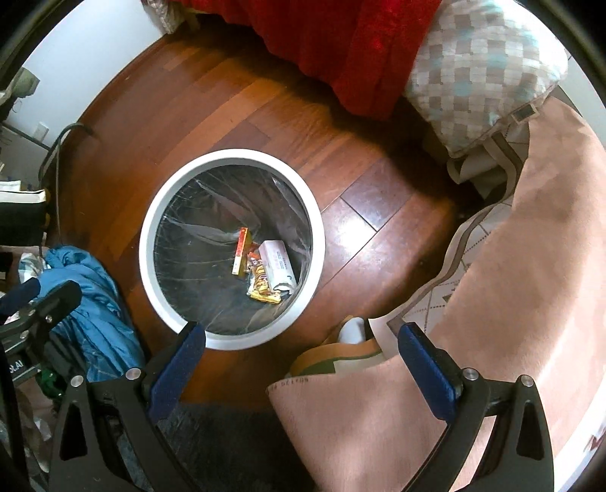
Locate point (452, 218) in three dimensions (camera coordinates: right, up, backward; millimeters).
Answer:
(393, 101, -507)

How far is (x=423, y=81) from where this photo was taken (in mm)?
291

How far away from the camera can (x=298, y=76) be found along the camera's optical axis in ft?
1.944

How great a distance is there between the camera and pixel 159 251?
30.1 centimetres

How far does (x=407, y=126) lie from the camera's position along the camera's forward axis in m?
0.540

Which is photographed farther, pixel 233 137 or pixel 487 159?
pixel 233 137

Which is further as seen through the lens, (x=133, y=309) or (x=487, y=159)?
(x=133, y=309)

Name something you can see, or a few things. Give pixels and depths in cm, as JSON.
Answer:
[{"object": "orange box", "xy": [241, 255], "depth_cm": 46.6}, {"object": "pink rug", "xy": [492, 302], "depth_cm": 14.5}, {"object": "slipper", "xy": [352, 329], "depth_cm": 39.5}]

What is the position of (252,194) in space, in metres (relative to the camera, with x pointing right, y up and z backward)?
(-0.080, 0.103, -0.367)

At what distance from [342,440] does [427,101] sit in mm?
510

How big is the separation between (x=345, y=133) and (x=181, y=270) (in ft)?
1.704

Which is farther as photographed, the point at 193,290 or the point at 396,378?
the point at 193,290

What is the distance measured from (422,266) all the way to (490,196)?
0.245m

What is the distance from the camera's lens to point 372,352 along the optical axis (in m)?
0.277

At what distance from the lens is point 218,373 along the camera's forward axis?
0.521 m

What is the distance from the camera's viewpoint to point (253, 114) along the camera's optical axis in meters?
0.593

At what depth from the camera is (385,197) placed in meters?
0.532

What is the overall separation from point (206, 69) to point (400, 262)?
97.8cm
